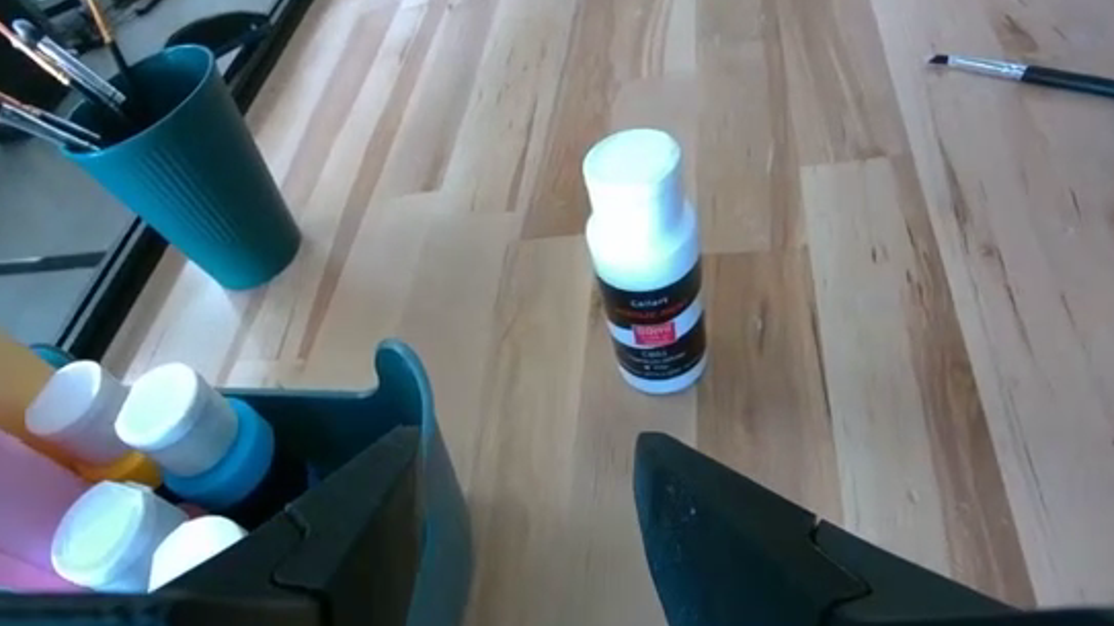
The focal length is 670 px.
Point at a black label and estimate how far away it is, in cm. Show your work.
Position in the image: (647, 304)
Edge pixels: (613, 334), (702, 317)
Apparent size = √((702 - 613)² + (334 - 317)²) = 91 px
Physical size ≈ 3.0 cm
Distance = focal length × physical size / apparent size = 670 × 3.0 / 91 = 22.1 cm
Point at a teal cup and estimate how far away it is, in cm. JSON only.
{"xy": [202, 167], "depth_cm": 30.5}
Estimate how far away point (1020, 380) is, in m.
0.21
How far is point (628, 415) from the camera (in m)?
0.25
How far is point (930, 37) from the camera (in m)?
0.32
